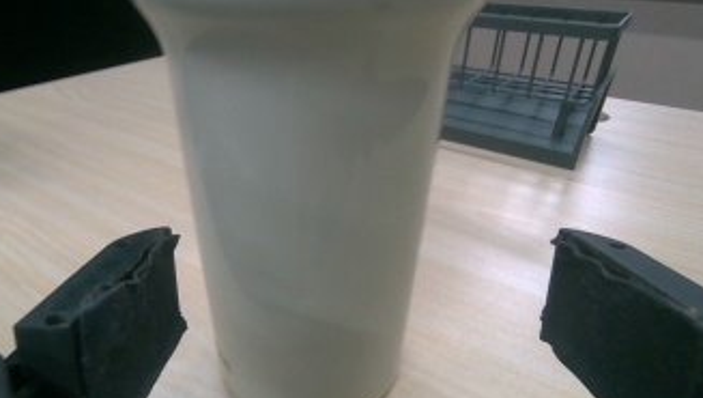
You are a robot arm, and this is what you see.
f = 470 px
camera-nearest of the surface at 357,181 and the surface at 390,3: The surface at 390,3.
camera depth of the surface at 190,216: 29.7 cm.
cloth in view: No.
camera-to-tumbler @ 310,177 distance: 11.8 cm.
